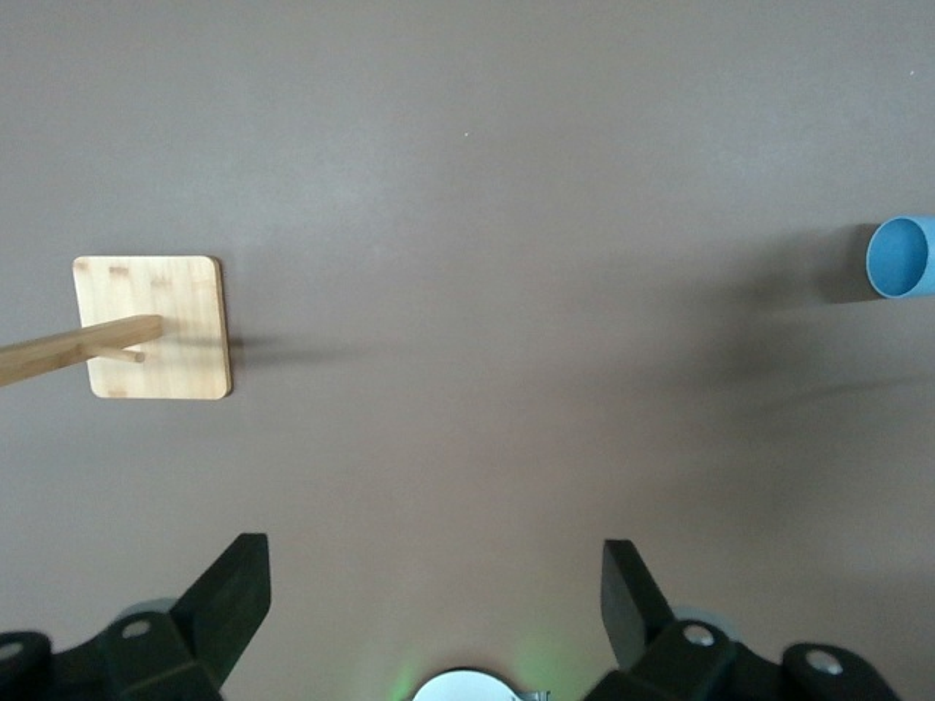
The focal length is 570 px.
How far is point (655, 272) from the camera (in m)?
0.593
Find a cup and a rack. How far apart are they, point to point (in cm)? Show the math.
Cup: pixel (900, 257), depth: about 54.6 cm
Rack: pixel (152, 326), depth: about 60.2 cm
Offset across the image: about 76.2 cm
Depth offset = 60.2 - 54.6 = 5.6 cm
Straight-line distance = sqrt(offset across the image^2 + depth offset^2) = sqrt(76.2^2 + 5.6^2) = 76.4 cm
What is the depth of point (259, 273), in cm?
61.1
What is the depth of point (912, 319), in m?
0.592
